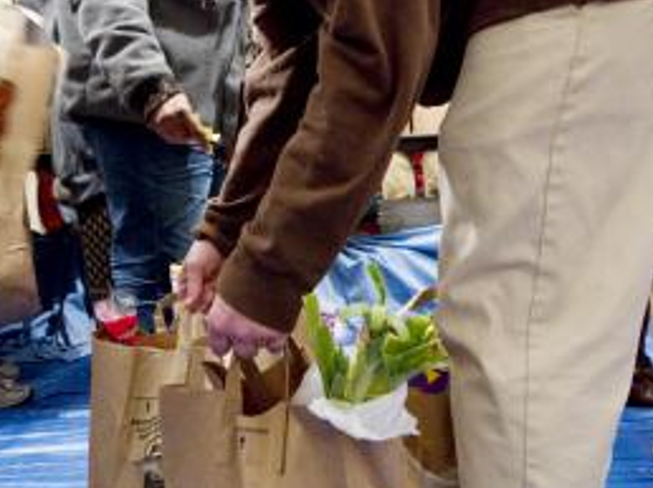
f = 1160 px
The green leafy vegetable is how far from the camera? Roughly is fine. Approximately 1.4 metres.
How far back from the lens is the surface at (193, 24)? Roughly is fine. The camera is 2.1 metres from the surface at (193, 24).
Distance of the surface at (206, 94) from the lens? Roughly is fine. That's 2.1 metres.
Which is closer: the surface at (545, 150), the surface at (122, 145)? That's the surface at (545, 150).
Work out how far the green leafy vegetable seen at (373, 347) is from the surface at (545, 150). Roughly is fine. 0.3 metres
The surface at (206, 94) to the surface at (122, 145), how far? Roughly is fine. About 0.2 metres apart.
